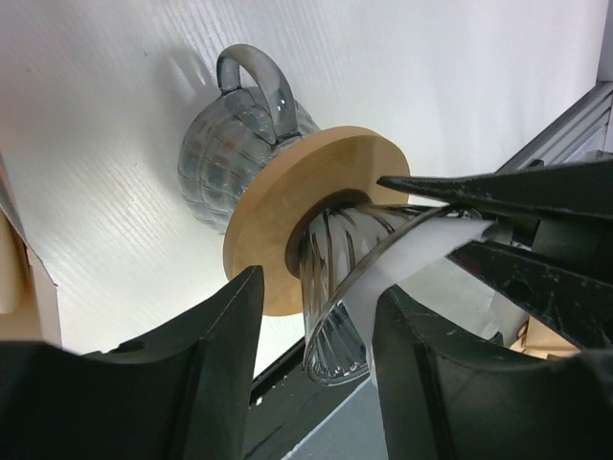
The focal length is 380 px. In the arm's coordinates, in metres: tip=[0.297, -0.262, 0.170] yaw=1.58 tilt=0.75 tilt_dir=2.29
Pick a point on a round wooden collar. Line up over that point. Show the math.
Round wooden collar: pixel (335, 160)
Going straight down, the gripper lands at: (313, 278)
Gap right in the picture ≈ 0.035 m
Gap up in the picture ≈ 0.037 m
Picture right, in the arm's axes = (cos(yaw), sin(yaw)) = (cos(1.58), sin(1.58)) = (-0.009, 1.000)
Picture up, in the arm's axes = (-sin(yaw), cos(yaw)) = (-1.000, -0.009)
Move = gap right · picture right + gap up · picture up = 0.035 · (-0.009, 1.000) + 0.037 · (-1.000, -0.009) = (-0.037, 0.035) m
New position = tip + move = (0.297, -0.262) + (-0.037, 0.035) = (0.260, -0.227) m
Distance to move = √((-0.037)² + 0.035²) = 0.051 m
Lined up already (within 0.02 m)? 0.051 ≥ 0.02, so no
